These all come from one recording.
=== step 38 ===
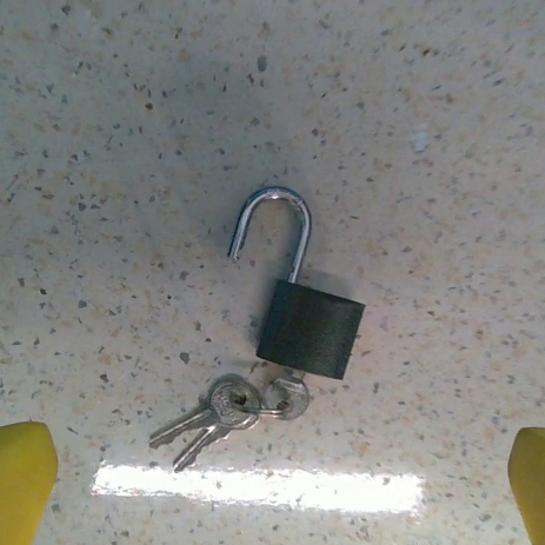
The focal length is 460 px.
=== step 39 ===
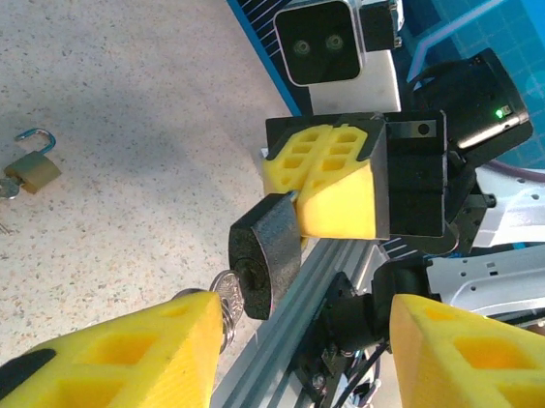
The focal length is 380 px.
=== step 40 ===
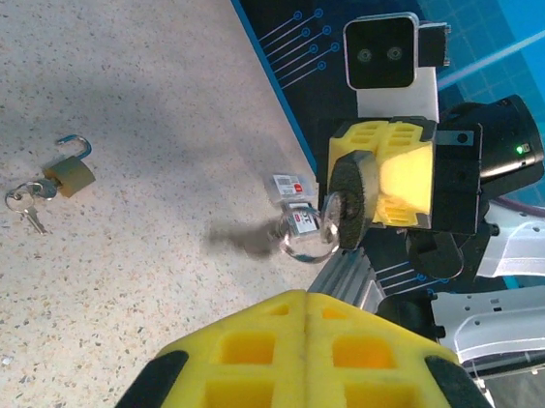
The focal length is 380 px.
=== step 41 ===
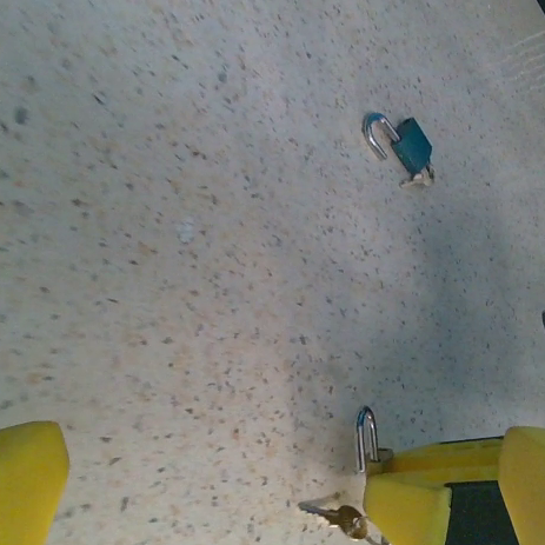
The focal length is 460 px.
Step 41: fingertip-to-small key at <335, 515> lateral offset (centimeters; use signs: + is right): +2.4
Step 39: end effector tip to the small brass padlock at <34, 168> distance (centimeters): 25.5
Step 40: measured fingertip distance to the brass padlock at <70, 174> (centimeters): 24.2
